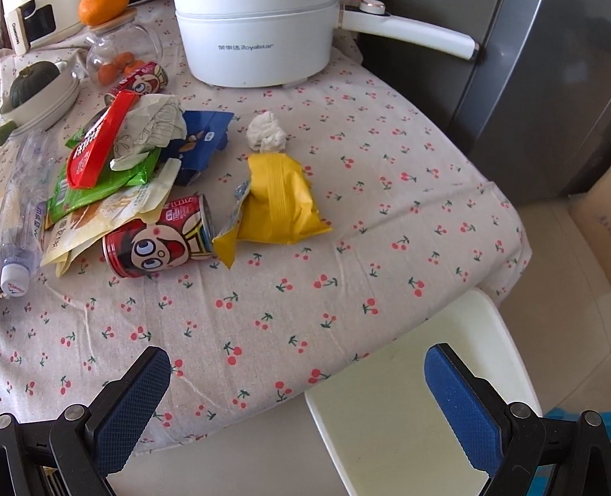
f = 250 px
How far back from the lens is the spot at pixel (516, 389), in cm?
About 24.6 centimeters.
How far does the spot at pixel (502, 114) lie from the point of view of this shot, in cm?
About 36.5 centimeters.
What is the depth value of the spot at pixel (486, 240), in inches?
About 10.2 inches.
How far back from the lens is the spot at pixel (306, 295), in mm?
About 227 millimeters.
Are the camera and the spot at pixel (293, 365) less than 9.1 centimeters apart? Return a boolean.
False
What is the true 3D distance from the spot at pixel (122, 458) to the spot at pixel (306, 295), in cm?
About 17.9 centimeters.
